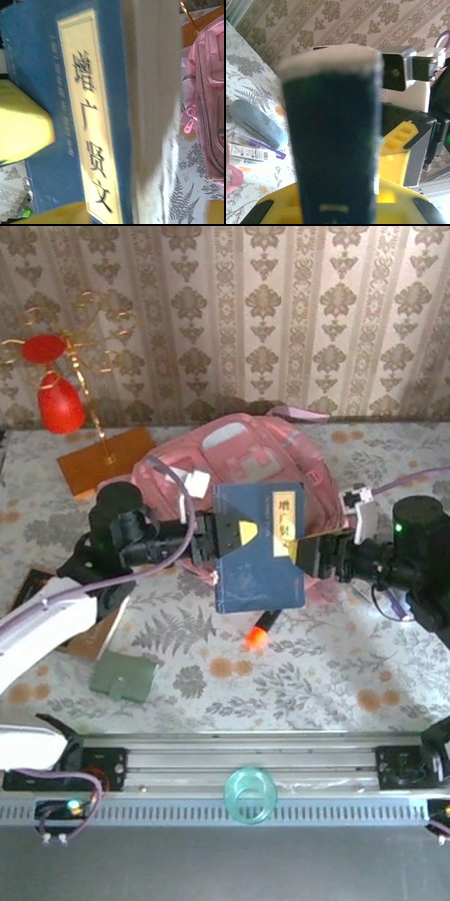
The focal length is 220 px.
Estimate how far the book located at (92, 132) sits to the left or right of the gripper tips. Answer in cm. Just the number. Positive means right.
-2.3
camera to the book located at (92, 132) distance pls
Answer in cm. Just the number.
9.4
